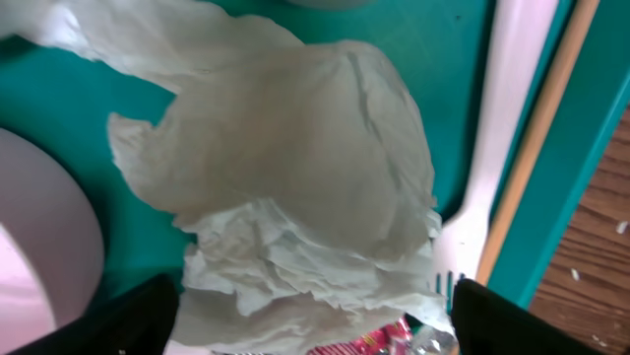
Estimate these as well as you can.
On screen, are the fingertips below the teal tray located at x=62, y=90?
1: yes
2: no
1
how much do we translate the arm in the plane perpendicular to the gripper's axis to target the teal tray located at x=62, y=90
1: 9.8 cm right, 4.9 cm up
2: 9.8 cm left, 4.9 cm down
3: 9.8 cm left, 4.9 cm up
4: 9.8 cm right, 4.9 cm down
3
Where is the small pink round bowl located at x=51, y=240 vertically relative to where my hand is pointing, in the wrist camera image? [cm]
0.9 cm up
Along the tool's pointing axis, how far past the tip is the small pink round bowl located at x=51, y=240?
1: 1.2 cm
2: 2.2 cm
1
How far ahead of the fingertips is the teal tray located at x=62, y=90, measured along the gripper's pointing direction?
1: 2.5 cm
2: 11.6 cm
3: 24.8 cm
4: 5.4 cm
4
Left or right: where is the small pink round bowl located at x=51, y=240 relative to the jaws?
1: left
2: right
1
